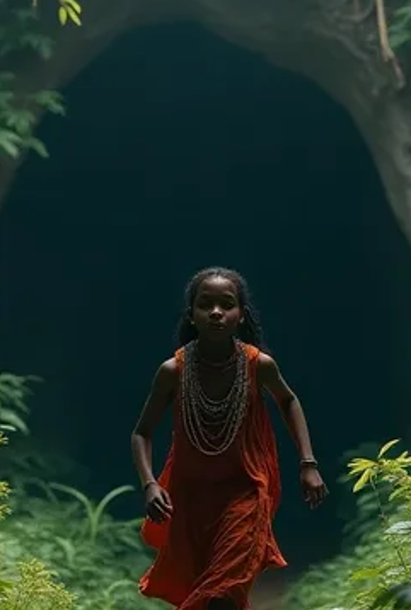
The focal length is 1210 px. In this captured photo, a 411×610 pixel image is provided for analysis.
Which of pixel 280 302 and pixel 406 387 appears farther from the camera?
pixel 280 302

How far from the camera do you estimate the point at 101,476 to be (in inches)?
815

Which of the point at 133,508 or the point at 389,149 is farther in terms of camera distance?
the point at 133,508

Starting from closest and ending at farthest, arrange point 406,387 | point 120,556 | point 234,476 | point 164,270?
point 234,476 → point 120,556 → point 406,387 → point 164,270

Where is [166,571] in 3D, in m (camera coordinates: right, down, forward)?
(-0.18, 1.20, 5.37)

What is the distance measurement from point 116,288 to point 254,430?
53.0ft

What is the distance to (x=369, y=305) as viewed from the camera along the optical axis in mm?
20842

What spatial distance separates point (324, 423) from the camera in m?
21.6

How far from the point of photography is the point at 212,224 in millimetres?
21984

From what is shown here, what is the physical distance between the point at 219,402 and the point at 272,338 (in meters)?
16.8

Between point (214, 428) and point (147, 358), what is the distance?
1644cm

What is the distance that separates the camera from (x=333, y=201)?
810 inches

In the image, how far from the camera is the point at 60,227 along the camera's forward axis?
67.2 feet

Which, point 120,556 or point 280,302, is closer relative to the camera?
point 120,556

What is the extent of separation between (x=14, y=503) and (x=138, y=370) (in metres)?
9.18

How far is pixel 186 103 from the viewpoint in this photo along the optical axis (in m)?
20.4

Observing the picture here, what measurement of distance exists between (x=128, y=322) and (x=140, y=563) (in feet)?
33.1

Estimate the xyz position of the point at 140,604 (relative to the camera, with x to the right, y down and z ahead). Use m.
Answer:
(-0.57, 2.63, 10.50)

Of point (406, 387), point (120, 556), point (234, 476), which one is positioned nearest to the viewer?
point (234, 476)

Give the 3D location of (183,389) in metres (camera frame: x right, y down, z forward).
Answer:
(-0.10, 0.39, 5.55)

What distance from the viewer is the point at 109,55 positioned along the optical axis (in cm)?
1861

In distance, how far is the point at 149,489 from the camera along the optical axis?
5.01m

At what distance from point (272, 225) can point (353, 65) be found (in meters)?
8.26
